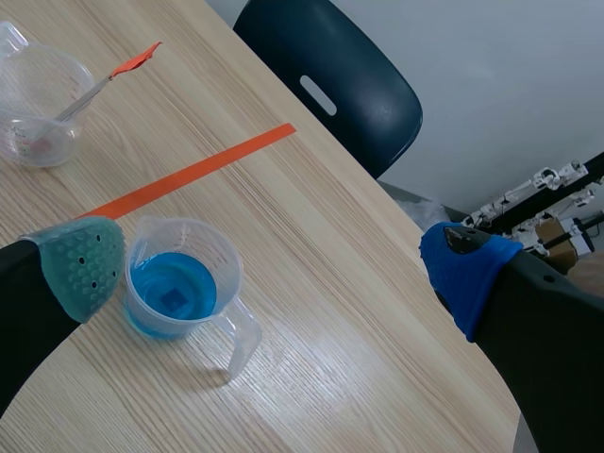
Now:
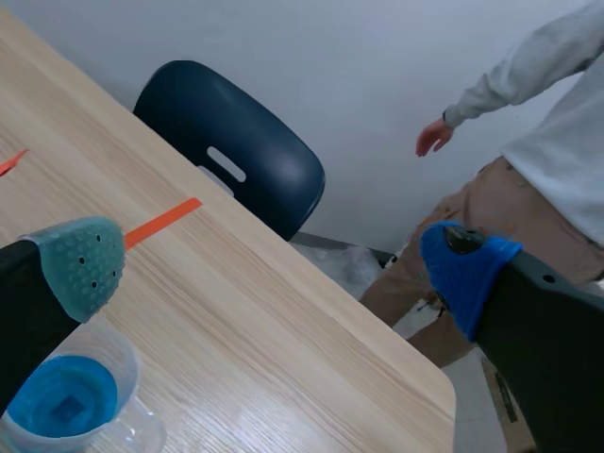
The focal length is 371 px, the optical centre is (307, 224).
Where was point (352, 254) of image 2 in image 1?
[424, 209]
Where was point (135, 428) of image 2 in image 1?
[236, 325]
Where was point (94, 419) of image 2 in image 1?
[195, 313]
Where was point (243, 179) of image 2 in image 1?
[333, 113]
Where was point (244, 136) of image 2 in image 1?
[341, 66]
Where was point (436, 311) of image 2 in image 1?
hidden
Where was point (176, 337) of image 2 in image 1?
[266, 254]
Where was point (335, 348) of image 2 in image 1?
[414, 292]
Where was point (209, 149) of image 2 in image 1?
[303, 78]
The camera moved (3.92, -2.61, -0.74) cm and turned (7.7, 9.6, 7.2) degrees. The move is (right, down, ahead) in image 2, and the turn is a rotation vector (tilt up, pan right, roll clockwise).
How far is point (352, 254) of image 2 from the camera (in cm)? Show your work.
In image 1: (424, 209)
Lens distortion: small
With the camera's turn undone = (424, 209) rotated by (-7.7, -9.6, -7.2) degrees = (359, 248)
Parallax in x = 359 - 352 = 7 px, too small to triangulate
Estimated depth ≈ 183.6 cm
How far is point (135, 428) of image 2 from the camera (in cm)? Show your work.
In image 1: (236, 325)
Lens distortion: small
With the camera's turn undone = (236, 325) rotated by (-7.7, -9.6, -7.2) degrees = (182, 400)
Parallax in x = 182 - 135 = 47 px
Pixels from centre = 182 - 307 = -125 px
Depth = (focal length * move right - pixels from centre * move ahead) / parallax = (371 * 3.92 - (-125) * (-0.74)) / 47 = (1454.32 - 92.5) / 47 = 1361.82 / 47 = 29.0 cm
